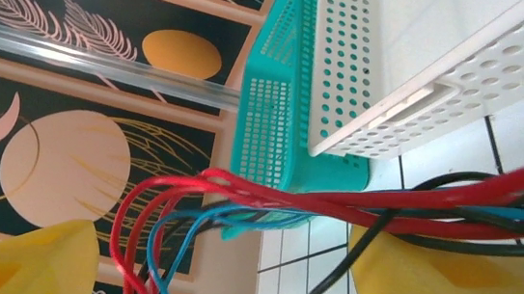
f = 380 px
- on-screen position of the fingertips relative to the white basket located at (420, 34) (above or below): Below
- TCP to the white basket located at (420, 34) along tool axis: 0.298 m
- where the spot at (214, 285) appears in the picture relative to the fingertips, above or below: Below
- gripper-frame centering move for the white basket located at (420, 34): Right 0.202 m; down 0.040 m
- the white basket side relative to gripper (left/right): Right
